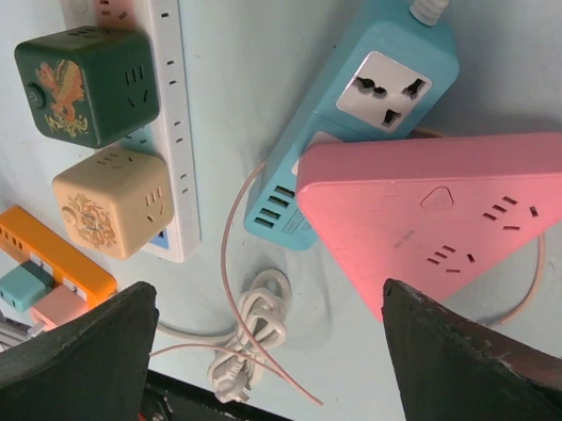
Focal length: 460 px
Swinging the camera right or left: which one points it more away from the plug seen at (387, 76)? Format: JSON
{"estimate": "left"}

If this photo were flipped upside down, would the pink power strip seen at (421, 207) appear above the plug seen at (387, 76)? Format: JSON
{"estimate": "yes"}

